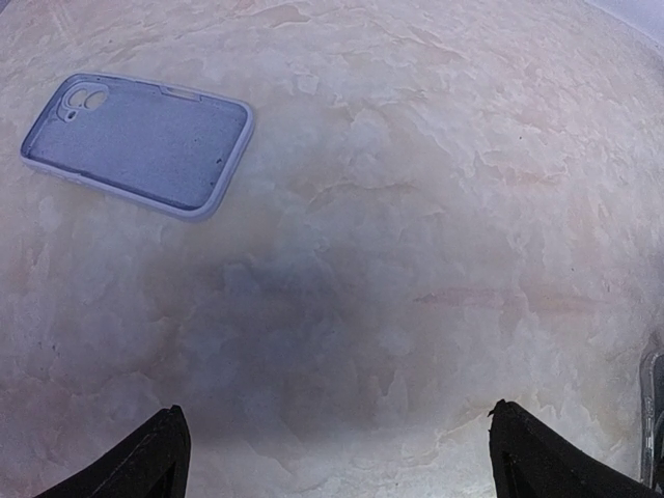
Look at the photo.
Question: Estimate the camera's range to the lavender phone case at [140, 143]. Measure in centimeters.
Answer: Around 18.6 cm.

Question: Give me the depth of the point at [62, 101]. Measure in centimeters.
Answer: Around 18.9 cm.

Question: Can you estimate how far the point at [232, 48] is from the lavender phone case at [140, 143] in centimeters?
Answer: Around 9.5 cm.

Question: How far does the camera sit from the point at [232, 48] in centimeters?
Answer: Around 22.1 cm.

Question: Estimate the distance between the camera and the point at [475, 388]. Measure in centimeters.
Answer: Around 17.1 cm.

